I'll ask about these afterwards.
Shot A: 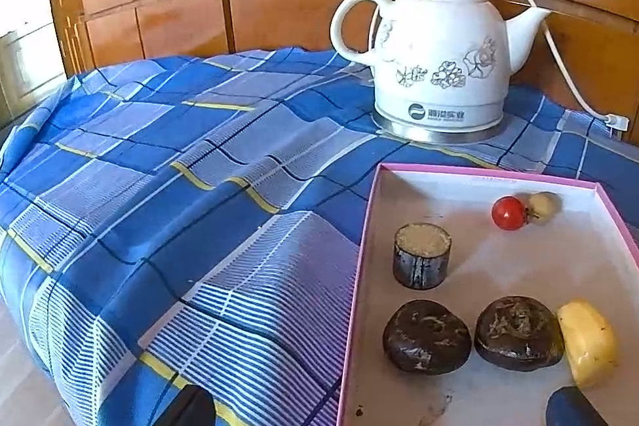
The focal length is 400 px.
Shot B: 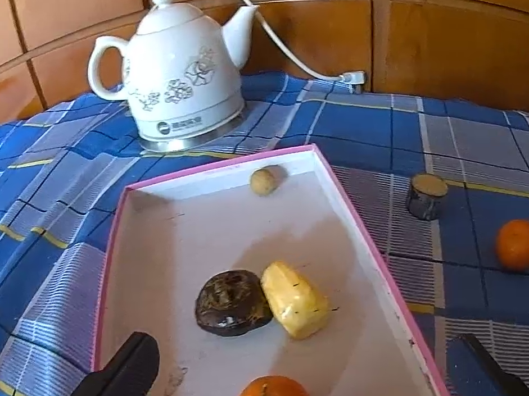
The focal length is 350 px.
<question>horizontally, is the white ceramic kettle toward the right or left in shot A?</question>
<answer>Right</answer>
